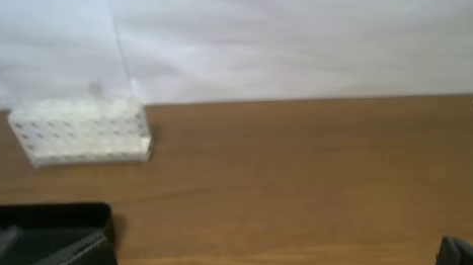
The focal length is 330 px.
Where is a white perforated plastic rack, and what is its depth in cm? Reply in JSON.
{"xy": [71, 130], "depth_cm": 49.4}
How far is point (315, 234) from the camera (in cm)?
42.0
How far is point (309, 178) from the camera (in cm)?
50.5
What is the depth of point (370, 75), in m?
0.684
